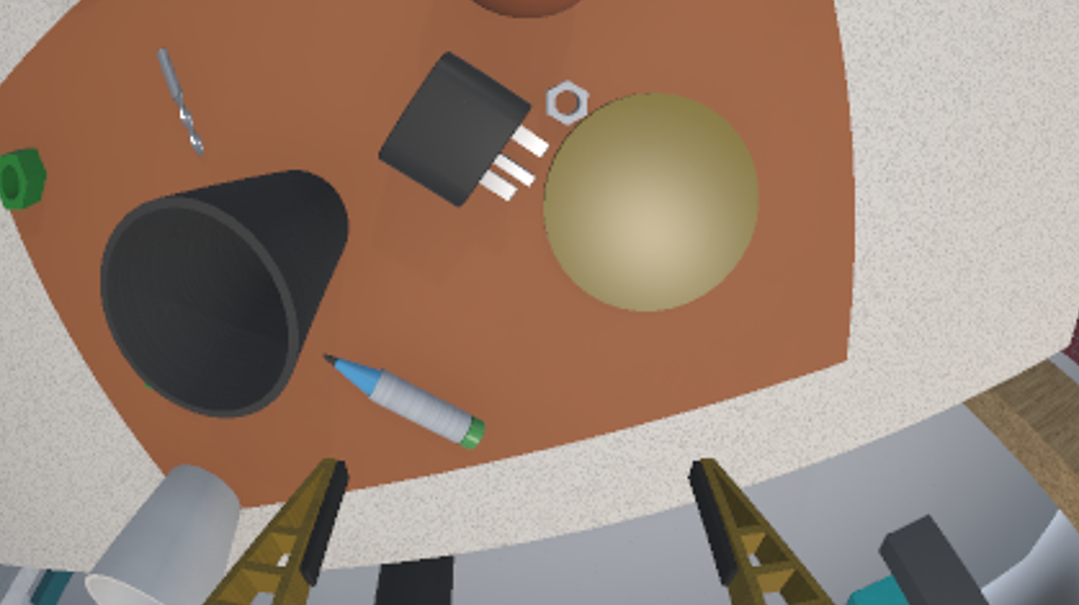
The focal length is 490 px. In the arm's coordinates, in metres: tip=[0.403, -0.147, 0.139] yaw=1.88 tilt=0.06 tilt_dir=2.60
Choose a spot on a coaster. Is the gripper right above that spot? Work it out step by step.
Coaster: pixel (650, 202)
Where the gripper would land: (505, 271)
Offset right in the picture ≈ 0.063 m
Offset up in the picture ≈ 0.033 m
Picture right, in the arm's axes = (cos(yaw), sin(yaw)) = (cos(1.88), sin(1.88)) = (-0.304, 0.953)
Picture up, in the arm's axes = (-sin(yaw), cos(yaw)) = (-0.953, -0.304)
Move = offset right × picture right + offset up × picture up = 0.063 × (-0.304, 0.953) + 0.033 × (-0.953, -0.304) = (-0.051, 0.050) m
New position = tip + move = (0.403, -0.147) + (-0.051, 0.050) = (0.352, -0.097) m
Distance to move = √((-0.051)² + 0.050²) = 0.071 m
Lined up (within 0.02 m)? 0.071 ≥ 0.02, so no
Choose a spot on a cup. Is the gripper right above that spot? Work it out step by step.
Cup: pixel (220, 289)
Where the gripper would land: (505, 271)
Offset right in the picture ≈ -0.118 m
Offset up in the picture ≈ 0.014 m (measured parallel to the ground, though from here the point appears below the landing spot)
Picture right, in the arm's axes = (cos(yaw), sin(yaw)) = (cos(1.88), sin(1.88)) = (-0.304, 0.953)
Picture up, in the arm's axes = (-sin(yaw), cos(yaw)) = (-0.953, -0.304)
Move = offset right × picture right + offset up × picture up = -0.118 × (-0.304, 0.953) + 0.014 × (-0.953, -0.304) = (0.023, -0.117) m
New position = tip + move = (0.403, -0.147) + (0.023, -0.117) = (0.426, -0.264) m
Distance to move = √(0.023² + (-0.117)²) = 0.119 m
Lined up (within 0.02 m)? 0.119 ≥ 0.02, so no
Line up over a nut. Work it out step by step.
Nut: pixel (580, 101)
Where the gripper would land: (505, 271)
Offset right in the picture ≈ 0.031 m
Offset up in the picture ≈ 0.076 m
Picture right, in the arm's axes = (cos(yaw), sin(yaw)) = (cos(1.88), sin(1.88)) = (-0.304, 0.953)
Picture up, in the arm's axes = (-sin(yaw), cos(yaw)) = (-0.953, -0.304)
Move = offset right × picture right + offset up × picture up = 0.031 × (-0.304, 0.953) + 0.076 × (-0.953, -0.304) = (-0.082, 0.006) m
New position = tip + move = (0.403, -0.147) + (-0.082, 0.006) = (0.321, -0.141) m
Distance to move = √((-0.082)² + 0.006²) = 0.082 m
Already lined up (within 0.02 m)? 0.082 ≥ 0.02, so no
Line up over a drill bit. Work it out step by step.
Drill bit: pixel (178, 99)
Where the gripper would land: (505, 271)
Offset right in the picture ≈ -0.146 m
Offset up in the picture ≈ 0.096 m
Picture right, in the arm's axes = (cos(yaw), sin(yaw)) = (cos(1.88), sin(1.88)) = (-0.304, 0.953)
Picture up, in the arm's axes = (-sin(yaw), cos(yaw)) = (-0.953, -0.304)
Move = offset right × picture right + offset up × picture up = -0.146 × (-0.304, 0.953) + 0.096 × (-0.953, -0.304) = (-0.047, -0.168) m
New position = tip + move = (0.403, -0.147) + (-0.047, -0.168) = (0.356, -0.315) m
Distance to move = √((-0.047)² + (-0.168)²) = 0.174 m
Already lined up (within 0.02 m)? 0.174 ≥ 0.02, so no
